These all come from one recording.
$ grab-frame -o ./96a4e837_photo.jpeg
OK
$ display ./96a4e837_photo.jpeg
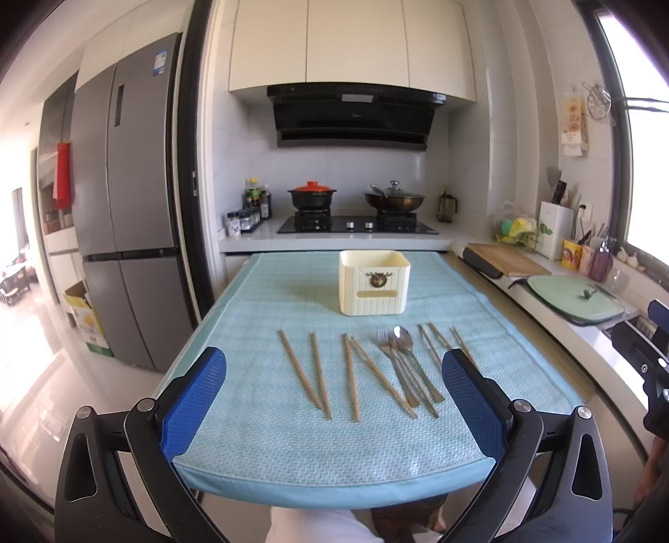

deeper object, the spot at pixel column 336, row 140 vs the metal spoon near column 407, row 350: The spot at pixel column 336, row 140.
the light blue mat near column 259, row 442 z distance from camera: 11.7 inches.
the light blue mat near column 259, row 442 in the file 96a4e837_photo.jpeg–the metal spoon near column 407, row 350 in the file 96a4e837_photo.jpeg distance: 12.7 inches.
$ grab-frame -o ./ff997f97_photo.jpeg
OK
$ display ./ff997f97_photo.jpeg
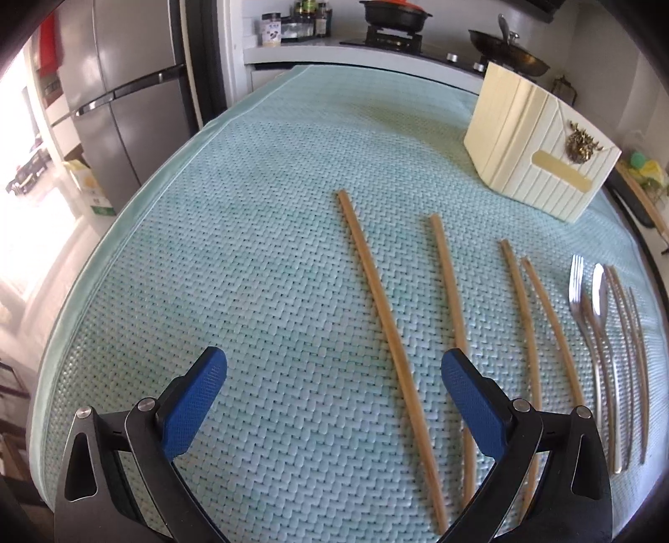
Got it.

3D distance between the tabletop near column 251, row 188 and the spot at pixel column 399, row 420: 7.6 inches.
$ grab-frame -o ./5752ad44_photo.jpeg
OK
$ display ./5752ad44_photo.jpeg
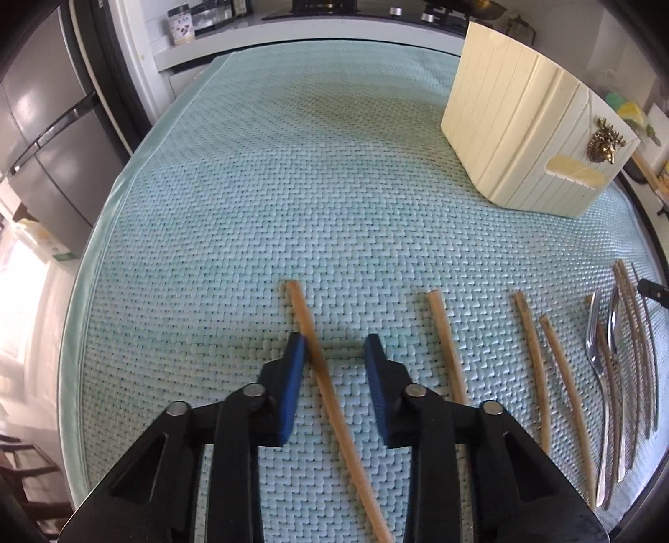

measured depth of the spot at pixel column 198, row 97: 10.2 inches.
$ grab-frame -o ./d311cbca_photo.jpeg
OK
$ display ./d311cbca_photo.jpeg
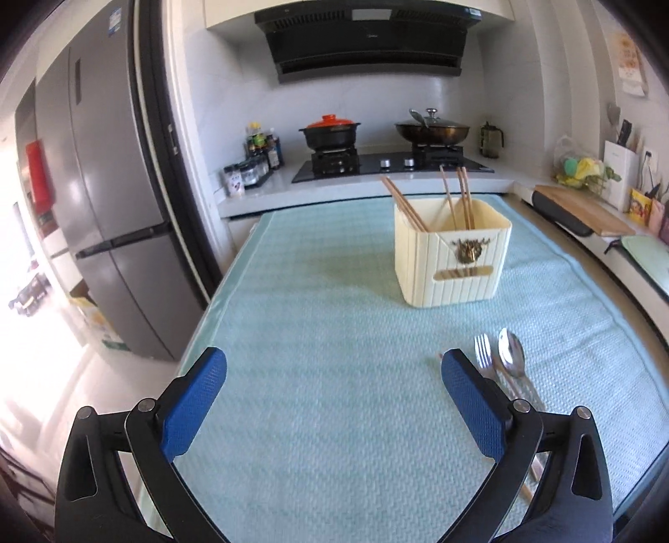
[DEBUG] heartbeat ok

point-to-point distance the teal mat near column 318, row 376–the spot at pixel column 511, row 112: 52.2 inches.
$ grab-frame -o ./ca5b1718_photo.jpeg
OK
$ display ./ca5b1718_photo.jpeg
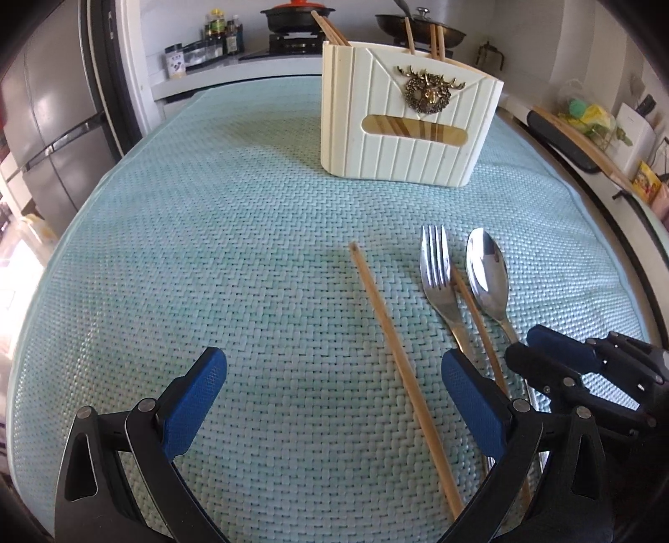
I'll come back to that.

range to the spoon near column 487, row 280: 6.0 inches.
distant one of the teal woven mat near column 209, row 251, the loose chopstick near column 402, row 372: The teal woven mat.
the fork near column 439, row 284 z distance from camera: 6.4 inches.
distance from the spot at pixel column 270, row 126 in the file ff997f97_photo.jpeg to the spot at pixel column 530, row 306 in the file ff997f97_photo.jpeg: 12.5 inches.
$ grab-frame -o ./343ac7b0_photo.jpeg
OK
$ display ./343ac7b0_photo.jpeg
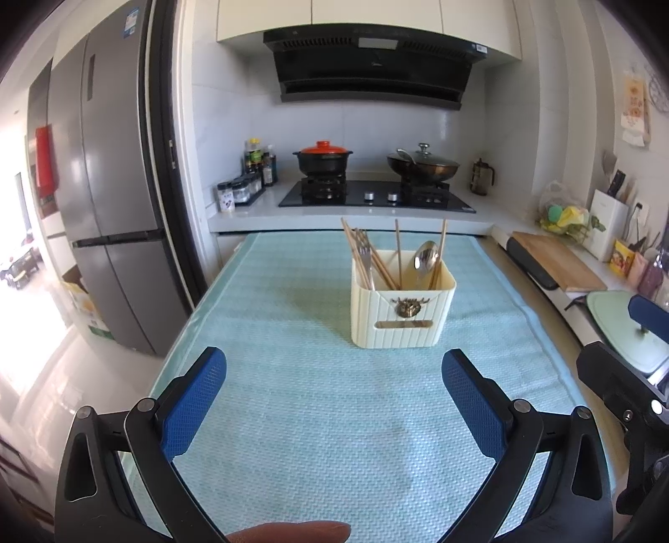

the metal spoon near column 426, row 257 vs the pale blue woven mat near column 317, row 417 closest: The pale blue woven mat.
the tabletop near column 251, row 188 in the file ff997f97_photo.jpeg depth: 7.7 inches.
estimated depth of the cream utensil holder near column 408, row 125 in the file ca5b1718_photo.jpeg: 7.2 inches.
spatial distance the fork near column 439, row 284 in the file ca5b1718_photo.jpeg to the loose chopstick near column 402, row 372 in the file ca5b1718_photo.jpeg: 2.6 inches.
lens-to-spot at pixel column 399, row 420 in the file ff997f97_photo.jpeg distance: 4.2 inches.
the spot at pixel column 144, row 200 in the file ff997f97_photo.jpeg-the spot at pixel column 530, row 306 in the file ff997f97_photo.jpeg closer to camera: The spot at pixel column 530, row 306 in the file ff997f97_photo.jpeg.
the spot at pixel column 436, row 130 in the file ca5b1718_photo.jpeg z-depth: 7.3 inches.
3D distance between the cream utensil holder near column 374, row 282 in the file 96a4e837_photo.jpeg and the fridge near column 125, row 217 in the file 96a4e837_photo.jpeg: 46.1 inches.
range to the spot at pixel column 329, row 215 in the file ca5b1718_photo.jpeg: 7.9 inches.
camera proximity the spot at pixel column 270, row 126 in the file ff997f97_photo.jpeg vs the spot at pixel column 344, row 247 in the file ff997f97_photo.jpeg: The spot at pixel column 344, row 247 in the file ff997f97_photo.jpeg.
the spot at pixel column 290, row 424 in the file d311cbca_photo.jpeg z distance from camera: 9.8 inches.
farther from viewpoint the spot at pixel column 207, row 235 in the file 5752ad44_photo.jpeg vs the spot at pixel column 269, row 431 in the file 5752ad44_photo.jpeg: The spot at pixel column 207, row 235 in the file 5752ad44_photo.jpeg.
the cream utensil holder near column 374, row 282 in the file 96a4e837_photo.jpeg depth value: 22.8 inches.
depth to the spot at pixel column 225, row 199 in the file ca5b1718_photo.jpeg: 8.4 inches.
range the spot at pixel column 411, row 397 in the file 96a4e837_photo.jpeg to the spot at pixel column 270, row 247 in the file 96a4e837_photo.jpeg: 33.2 inches.
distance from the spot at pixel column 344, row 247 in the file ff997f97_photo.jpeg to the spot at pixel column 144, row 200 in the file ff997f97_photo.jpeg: 7.5 inches.
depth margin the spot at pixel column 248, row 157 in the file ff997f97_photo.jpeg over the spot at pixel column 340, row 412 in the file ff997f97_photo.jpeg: 4.5 inches.
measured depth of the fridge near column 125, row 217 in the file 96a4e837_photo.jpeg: 36.1 inches.
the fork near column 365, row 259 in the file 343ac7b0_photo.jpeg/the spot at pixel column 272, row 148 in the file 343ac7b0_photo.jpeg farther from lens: The spot at pixel column 272, row 148 in the file 343ac7b0_photo.jpeg.
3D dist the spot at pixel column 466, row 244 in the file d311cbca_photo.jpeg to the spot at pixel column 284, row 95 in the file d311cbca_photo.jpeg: 47.1 inches.
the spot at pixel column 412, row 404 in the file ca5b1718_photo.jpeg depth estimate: 4.7 inches.
